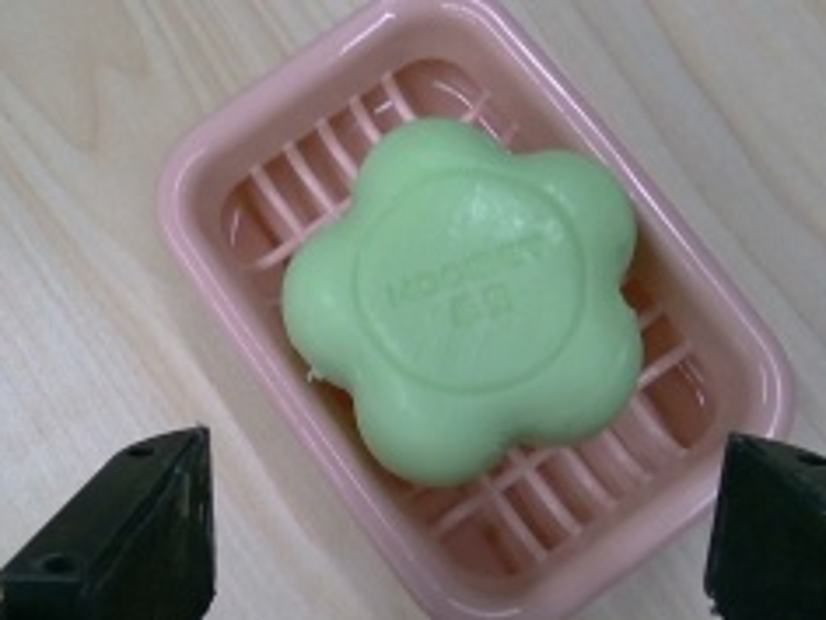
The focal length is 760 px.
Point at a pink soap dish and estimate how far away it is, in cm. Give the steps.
Location: (505, 548)
Edge pixels: (297, 58), (654, 552)
Size in the image = sqrt((654 - 297)^2 + (552 - 58)^2) = 609 px
True size ≈ 11.9 cm
Distance = focal length * true size / size in the image = 760 * 11.9 / 609 = 14.9 cm
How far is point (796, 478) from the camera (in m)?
0.082
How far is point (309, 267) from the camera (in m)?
0.131
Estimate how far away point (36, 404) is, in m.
0.183
